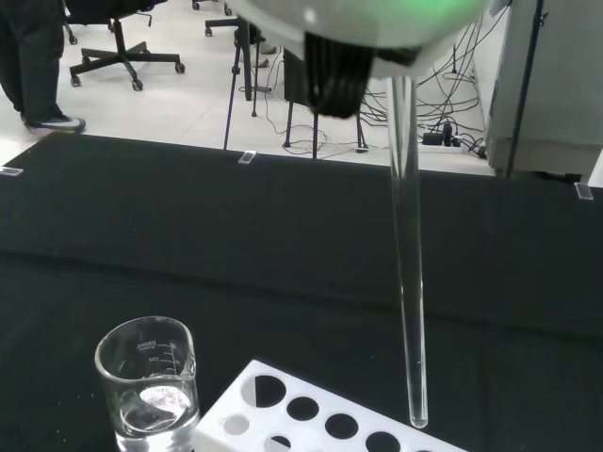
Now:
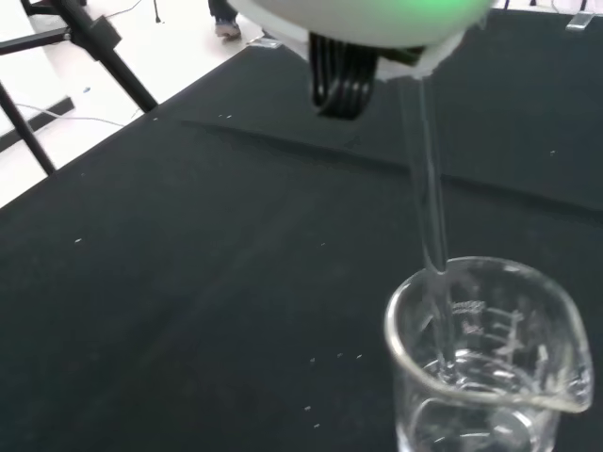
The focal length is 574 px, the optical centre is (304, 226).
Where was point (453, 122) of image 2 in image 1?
[160, 232]
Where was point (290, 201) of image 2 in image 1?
[37, 301]
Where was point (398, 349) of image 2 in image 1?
[101, 369]
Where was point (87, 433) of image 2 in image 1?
out of view
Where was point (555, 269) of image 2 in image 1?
[217, 322]
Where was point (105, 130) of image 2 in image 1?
out of view
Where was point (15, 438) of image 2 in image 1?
out of view
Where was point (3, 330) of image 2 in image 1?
out of view
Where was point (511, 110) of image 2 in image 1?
[198, 222]
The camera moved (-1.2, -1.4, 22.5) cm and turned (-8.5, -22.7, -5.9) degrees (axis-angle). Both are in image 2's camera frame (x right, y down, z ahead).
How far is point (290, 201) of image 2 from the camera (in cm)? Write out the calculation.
Same point in image 1: (37, 301)
Lens distortion: small
With the camera's turn undone = (37, 301) rotated by (8.5, 22.7, 5.9) degrees = (281, 198)
Disparity in x = 281 - 290 = -9 px, too small to triangulate
Depth: about 44.7 cm
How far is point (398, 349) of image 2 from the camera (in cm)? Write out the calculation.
Same point in image 1: (101, 369)
Lens distortion: small
With the camera's turn undone = (101, 369) rotated by (8.5, 22.7, 5.9) degrees = (330, 266)
Disparity in y = 266 - 349 = -83 px
Pixels from centre = 266 - 226 = 40 px
Depth = (focal length * move down - pixels from centre * move ahead) / disparity = (574 * (-1.4) - 40 * 22.5) / (-83) = (-803.6 - 900) / (-83) = -1703.6 / (-83) = 20.5 cm
